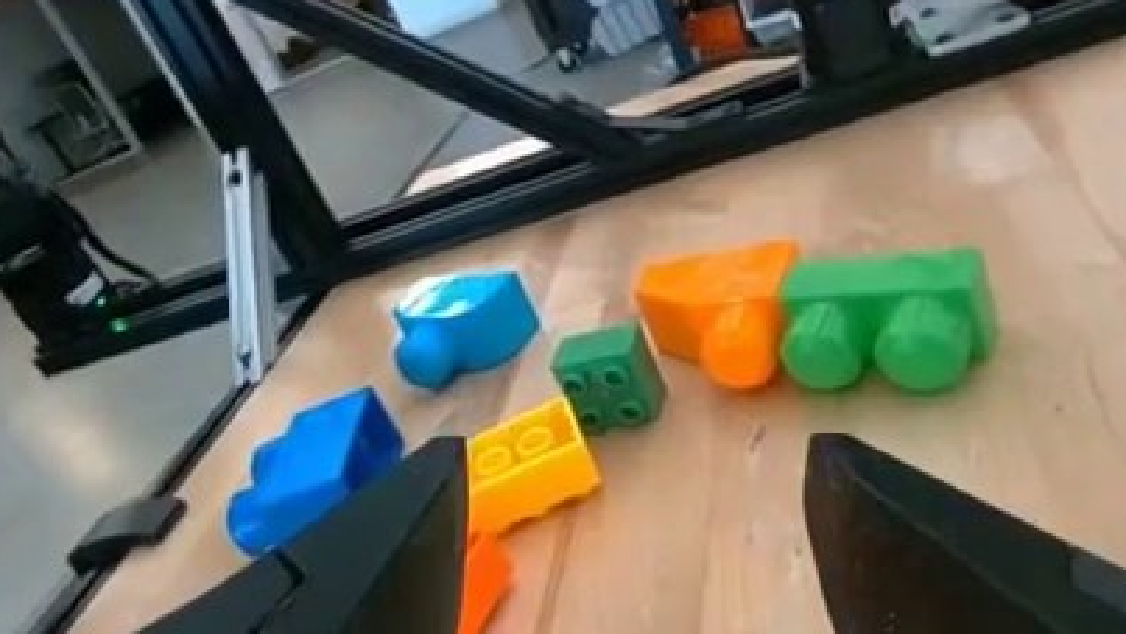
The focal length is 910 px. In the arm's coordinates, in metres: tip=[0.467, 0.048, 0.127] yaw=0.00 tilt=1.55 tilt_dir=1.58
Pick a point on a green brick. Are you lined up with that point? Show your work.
Green brick: pixel (607, 375)
Where the gripper would land if it went straight down: below the image
Error right in the image ~ -0.022 m
Error up in the image ~ 0.196 m
Image right, in the arm's axes = (cos(yaw), sin(yaw)) = (cos(0.00), sin(0.00)) = (1.000, 0.000)
Image up, in the arm's axes = (-sin(yaw), cos(yaw)) = (0.000, 1.000)
Move = error right * image right + error up * image up = -0.022 * (1.000, 0.000) + 0.196 * (0.000, 1.000) = (-0.022, 0.196) m
Goal = tip + move = (0.467, 0.048) + (-0.022, 0.196) = (0.445, 0.244) m
Length of the move = sqrt((-0.022)**2 + 0.196**2) = 0.197 m
Lined up (within 0.02 m)? 0.197 >= 0.02, so no
